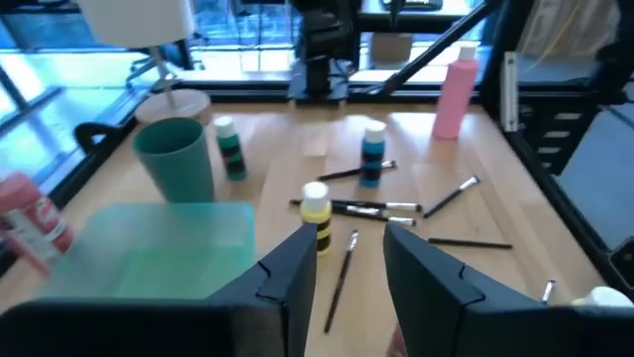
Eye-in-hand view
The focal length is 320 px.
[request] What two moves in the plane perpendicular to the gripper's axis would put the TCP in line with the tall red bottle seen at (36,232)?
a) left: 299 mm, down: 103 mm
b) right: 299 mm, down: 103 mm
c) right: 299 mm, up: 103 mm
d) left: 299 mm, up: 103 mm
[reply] a
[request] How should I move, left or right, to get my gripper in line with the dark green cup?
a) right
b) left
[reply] b
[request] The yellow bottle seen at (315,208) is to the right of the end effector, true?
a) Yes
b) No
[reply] b
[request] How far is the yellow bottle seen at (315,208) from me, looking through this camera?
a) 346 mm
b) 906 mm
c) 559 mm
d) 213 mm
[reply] a
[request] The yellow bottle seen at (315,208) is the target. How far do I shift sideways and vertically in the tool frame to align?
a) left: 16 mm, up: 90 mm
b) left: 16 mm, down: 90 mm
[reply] b
